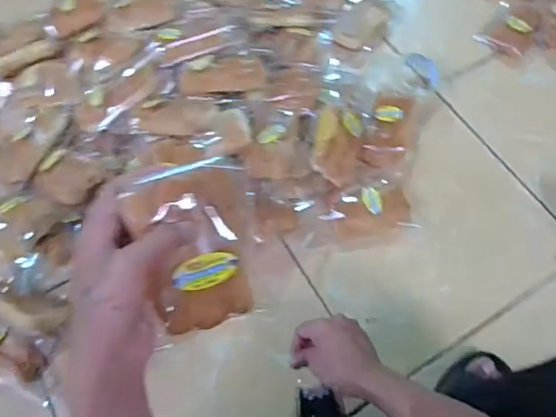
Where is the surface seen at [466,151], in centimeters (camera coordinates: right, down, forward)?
(33.4, -10.1, 88.3)

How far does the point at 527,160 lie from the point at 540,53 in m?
0.226

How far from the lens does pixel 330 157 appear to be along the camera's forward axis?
0.838 metres

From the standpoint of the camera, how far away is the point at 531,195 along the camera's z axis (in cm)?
84.6

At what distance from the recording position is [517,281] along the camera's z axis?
771mm

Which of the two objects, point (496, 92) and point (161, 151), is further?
point (496, 92)

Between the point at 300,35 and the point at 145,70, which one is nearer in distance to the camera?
the point at 145,70

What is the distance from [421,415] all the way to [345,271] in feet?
1.144

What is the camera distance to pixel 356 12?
1044mm

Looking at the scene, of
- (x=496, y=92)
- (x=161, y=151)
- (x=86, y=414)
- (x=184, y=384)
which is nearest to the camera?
(x=86, y=414)

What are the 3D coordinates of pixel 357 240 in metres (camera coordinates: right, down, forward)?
(0.128, 0.051, 0.824)

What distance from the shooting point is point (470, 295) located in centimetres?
76.5

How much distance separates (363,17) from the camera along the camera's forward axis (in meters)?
1.044

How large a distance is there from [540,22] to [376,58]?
0.334 m

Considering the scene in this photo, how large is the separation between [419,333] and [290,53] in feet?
1.877

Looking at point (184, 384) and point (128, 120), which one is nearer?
point (184, 384)

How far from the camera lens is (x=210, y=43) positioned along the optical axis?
941mm

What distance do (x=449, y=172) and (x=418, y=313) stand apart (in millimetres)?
253

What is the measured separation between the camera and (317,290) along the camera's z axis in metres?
0.807

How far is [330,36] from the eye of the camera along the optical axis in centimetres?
102.7

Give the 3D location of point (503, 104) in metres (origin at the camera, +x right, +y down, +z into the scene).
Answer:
(0.441, -0.204, 0.965)

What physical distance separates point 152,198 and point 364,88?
65.9 cm

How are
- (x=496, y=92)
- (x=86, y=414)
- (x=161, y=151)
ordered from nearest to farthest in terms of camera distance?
(x=86, y=414) → (x=161, y=151) → (x=496, y=92)
